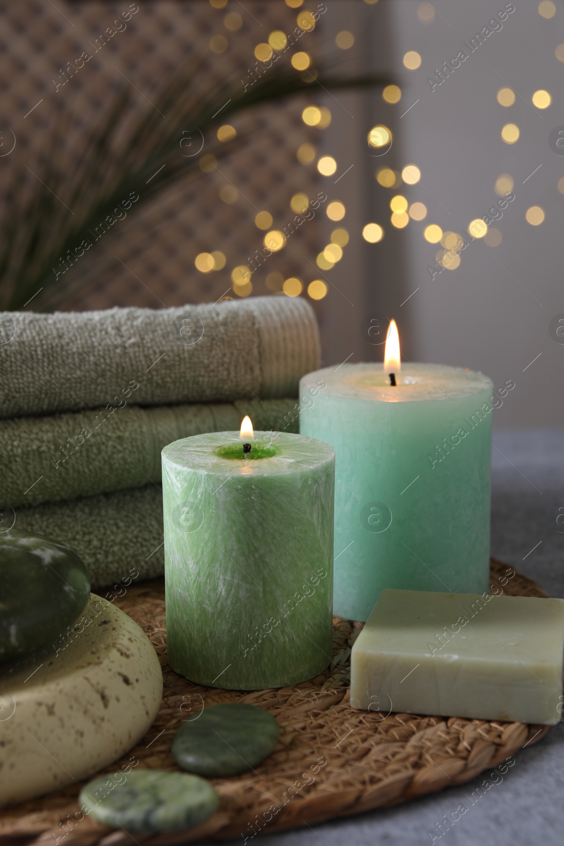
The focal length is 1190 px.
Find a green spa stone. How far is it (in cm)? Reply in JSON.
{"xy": [148, 800], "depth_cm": 37.7}
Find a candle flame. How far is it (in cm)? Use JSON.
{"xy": [391, 349], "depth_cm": 52.3}
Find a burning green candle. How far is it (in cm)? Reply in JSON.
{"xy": [249, 557], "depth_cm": 43.8}
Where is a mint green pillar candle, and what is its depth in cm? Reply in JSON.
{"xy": [404, 478], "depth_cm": 48.8}
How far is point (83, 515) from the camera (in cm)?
52.9
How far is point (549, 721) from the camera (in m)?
0.42
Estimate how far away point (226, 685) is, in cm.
44.8
